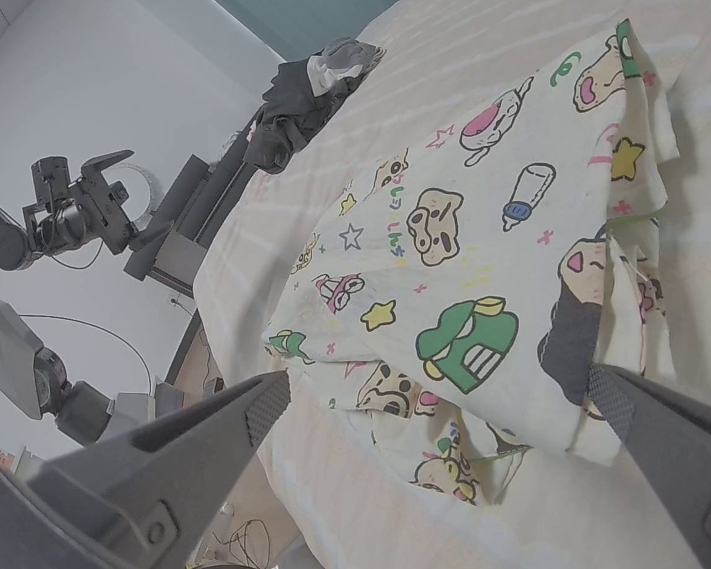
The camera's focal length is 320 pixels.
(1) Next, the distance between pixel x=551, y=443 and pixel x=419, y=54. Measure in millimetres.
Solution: 589 millimetres.
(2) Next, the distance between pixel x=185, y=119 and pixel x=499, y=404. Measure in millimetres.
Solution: 2973 millimetres.
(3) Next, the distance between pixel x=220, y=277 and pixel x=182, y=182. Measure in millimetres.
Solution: 1980 millimetres.
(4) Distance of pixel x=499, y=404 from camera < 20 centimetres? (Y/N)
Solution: Y.
